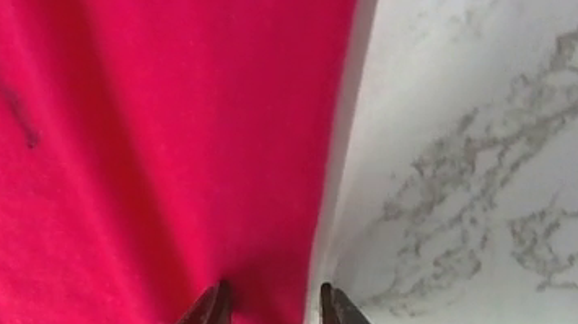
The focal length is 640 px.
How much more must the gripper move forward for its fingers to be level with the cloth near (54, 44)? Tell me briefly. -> 0.044 meters.
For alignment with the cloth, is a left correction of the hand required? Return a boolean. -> true
